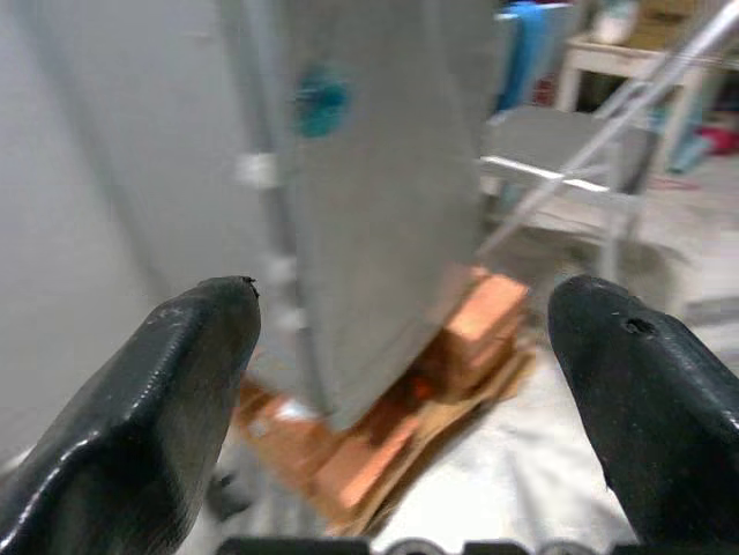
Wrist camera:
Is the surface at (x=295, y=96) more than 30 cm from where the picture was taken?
yes

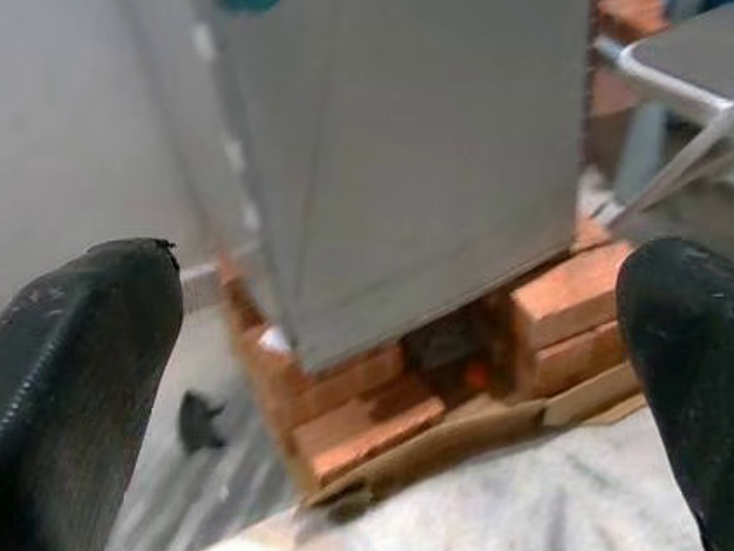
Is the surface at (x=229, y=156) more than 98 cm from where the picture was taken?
no

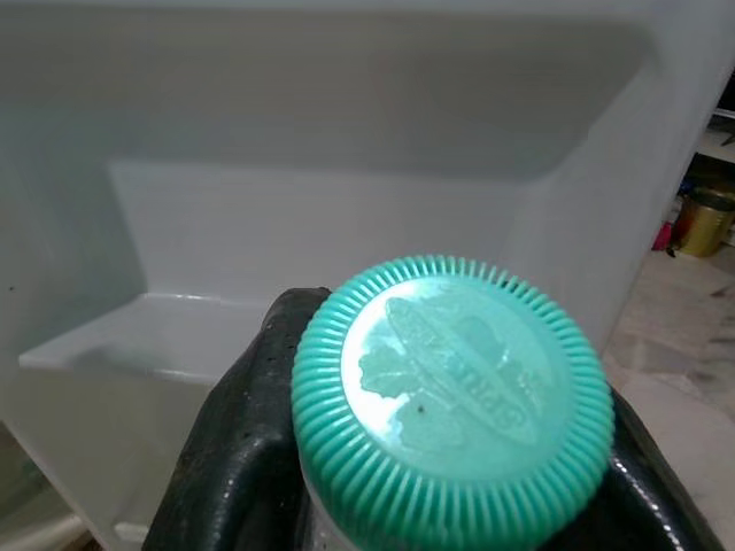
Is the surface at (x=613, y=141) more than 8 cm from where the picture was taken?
yes

